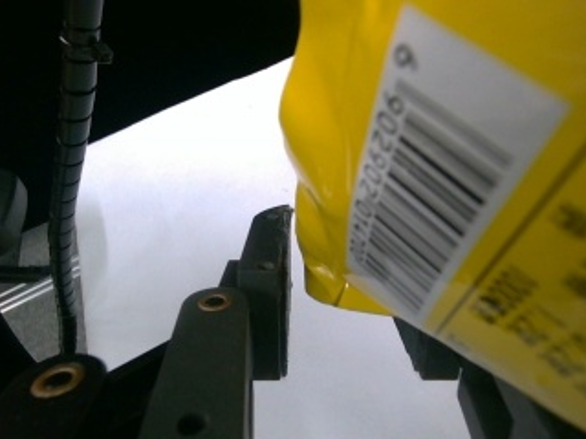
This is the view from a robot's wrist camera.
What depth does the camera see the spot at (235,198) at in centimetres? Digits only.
30.1

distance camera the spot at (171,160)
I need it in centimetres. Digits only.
35.2

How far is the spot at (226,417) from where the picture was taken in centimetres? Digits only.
5.3

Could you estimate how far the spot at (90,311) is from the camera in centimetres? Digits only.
26.7

